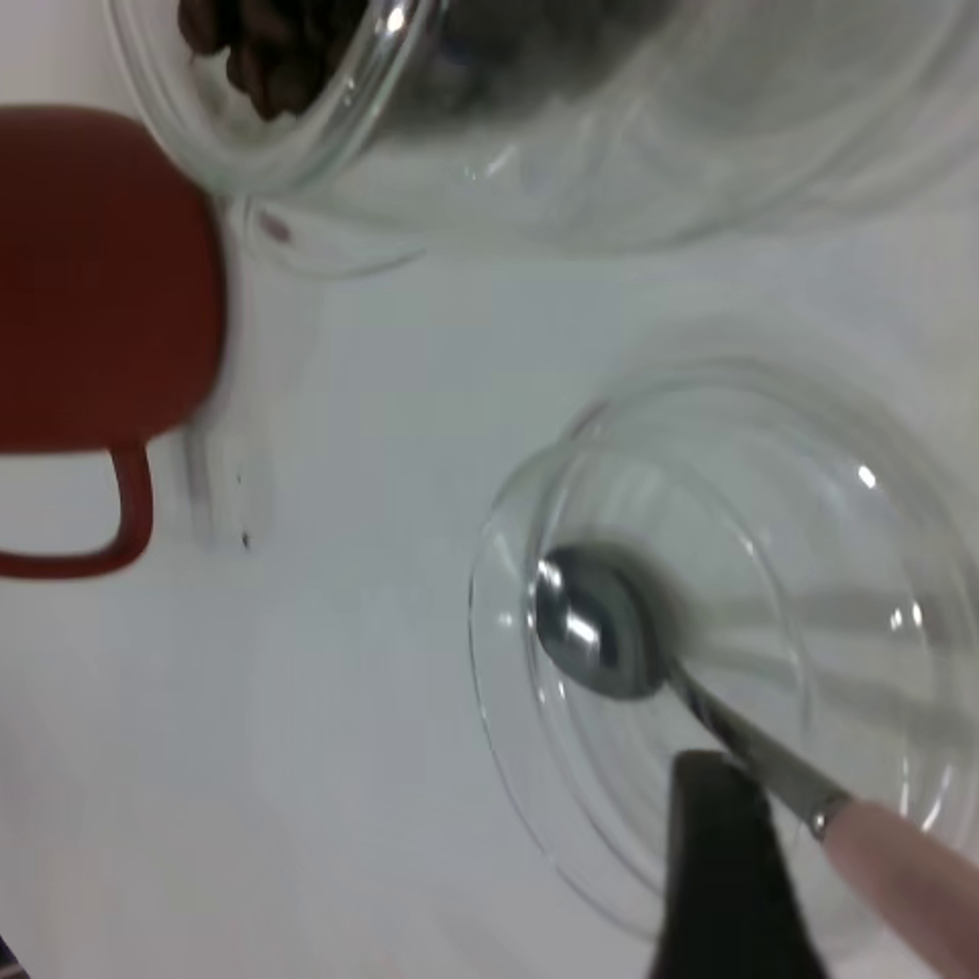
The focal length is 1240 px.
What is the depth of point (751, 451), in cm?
18.3
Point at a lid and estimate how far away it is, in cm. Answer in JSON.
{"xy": [792, 514], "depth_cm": 17.8}
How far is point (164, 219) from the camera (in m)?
0.306
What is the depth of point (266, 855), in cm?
35.5
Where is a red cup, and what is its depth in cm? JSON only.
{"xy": [31, 264], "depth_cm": 28.7}
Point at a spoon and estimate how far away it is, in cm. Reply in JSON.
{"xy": [606, 621], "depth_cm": 20.7}
